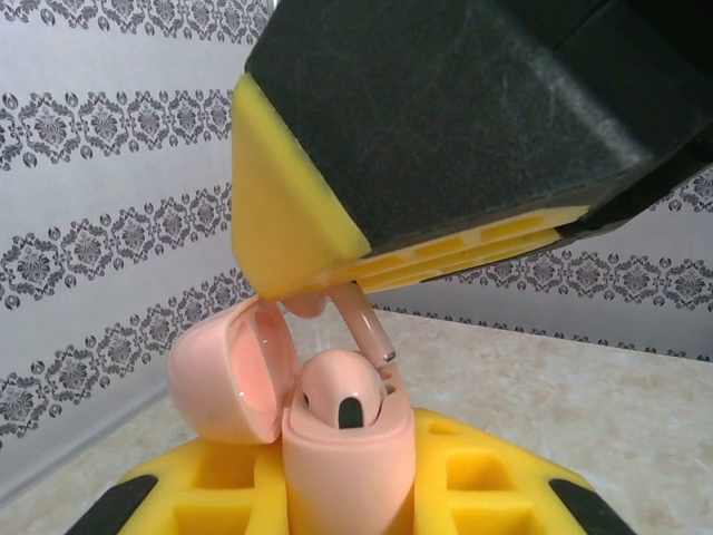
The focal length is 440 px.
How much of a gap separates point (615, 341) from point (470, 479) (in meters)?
0.68

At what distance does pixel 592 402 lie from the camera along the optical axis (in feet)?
1.57

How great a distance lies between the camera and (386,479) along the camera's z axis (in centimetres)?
5.8

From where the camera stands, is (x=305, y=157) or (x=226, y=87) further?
(x=226, y=87)

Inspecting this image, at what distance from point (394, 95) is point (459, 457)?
2.15 inches

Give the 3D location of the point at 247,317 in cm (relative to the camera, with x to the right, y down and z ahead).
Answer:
(-1.7, 0.8, 7.4)

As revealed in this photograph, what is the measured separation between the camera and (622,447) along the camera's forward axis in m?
0.42

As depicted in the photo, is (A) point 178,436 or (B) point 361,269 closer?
(B) point 361,269

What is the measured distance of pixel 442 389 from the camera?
20.75 inches

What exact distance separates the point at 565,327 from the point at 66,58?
737 millimetres

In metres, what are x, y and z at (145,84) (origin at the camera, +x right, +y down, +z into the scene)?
(-0.255, -0.234, 0.543)

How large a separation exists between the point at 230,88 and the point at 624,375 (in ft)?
2.17

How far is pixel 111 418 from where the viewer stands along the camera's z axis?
54.3cm

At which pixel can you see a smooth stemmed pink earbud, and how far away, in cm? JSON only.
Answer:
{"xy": [361, 324], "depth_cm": 8.8}

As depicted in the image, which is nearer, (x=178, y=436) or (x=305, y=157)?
(x=305, y=157)

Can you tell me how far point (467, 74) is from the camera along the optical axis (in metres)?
0.06

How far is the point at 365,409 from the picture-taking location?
0.06 meters

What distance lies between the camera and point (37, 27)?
43.9cm
